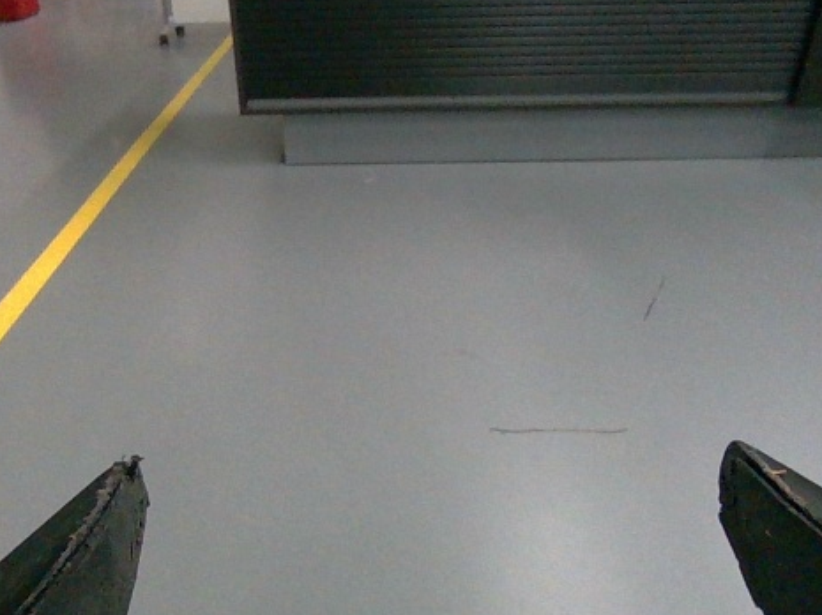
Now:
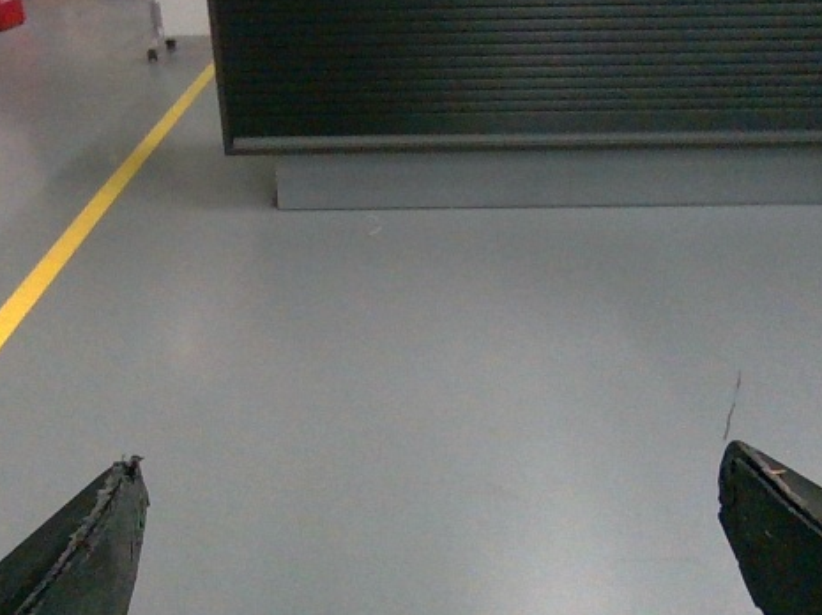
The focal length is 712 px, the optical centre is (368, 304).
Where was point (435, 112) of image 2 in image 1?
[423, 76]
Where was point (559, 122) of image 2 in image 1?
[529, 85]
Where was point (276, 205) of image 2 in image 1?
[284, 161]
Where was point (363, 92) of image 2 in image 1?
[361, 59]
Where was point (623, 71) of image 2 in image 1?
[582, 41]
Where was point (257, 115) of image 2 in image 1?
[269, 80]
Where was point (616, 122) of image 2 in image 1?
[577, 85]
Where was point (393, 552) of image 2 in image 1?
[387, 393]
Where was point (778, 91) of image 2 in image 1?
[715, 58]
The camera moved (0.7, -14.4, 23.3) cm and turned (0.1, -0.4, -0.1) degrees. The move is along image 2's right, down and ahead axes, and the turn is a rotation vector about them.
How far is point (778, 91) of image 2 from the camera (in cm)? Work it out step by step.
Same point in image 1: (715, 58)
Lens distortion: small
Corrected for the turn = (715, 58) rotated by (-0.1, 0.4, 0.1) degrees = (721, 59)
Shift in x = 721 - 778 = -57 px
Pixels from centre = 721 - 368 = 353 px
Depth = (focal length * move right - pixels from centre * move ahead) / shift = (712 * 0.7 - 353 * 23.3) / (-57) = (498.4 - 8224.9) / (-57) = -7726.5 / (-57) = 135.6 cm
